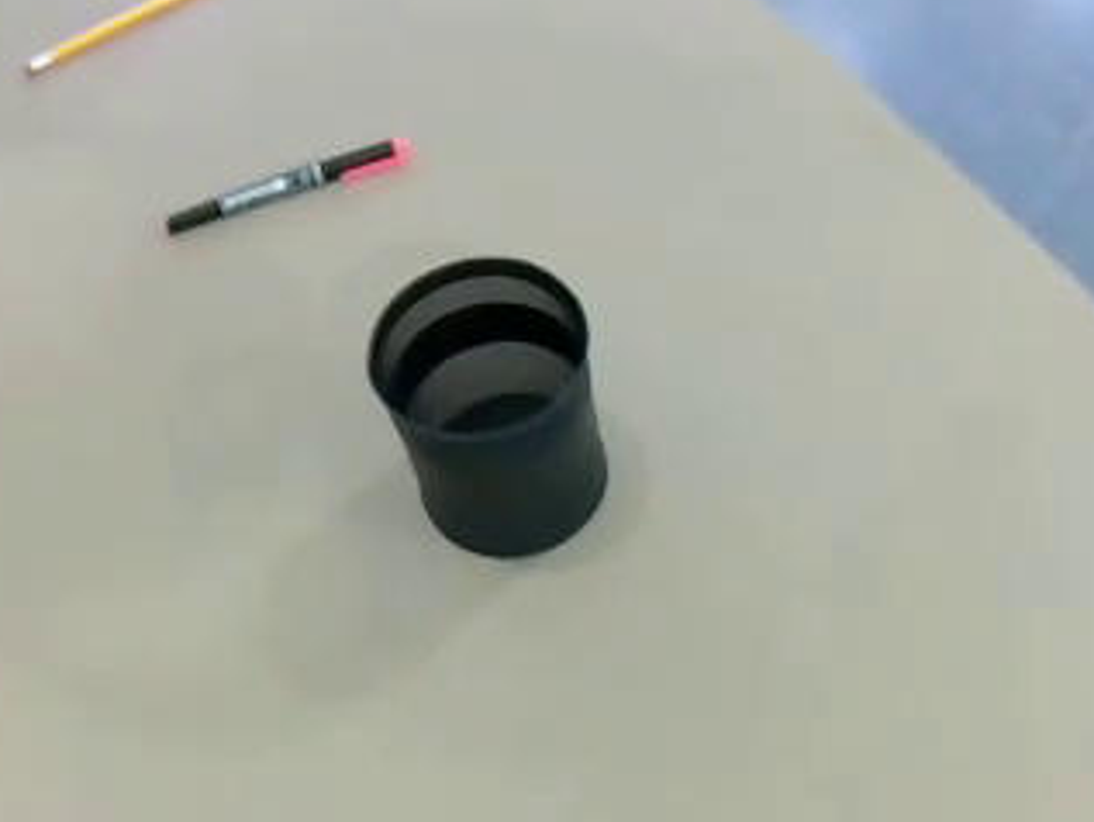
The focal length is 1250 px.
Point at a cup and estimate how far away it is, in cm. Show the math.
Pixel: (481, 378)
Edges: (456, 262), (529, 554)
Size in pixels = sqrt((529 - 456)**2 + (554 - 262)**2) = 301 px
True size ~ 12.2 cm
Distance = focal length * true size / size in pixels = 1250 * 12.2 / 301 = 50.7 cm
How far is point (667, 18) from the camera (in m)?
0.653
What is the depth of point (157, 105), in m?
0.684
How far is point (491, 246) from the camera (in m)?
0.597
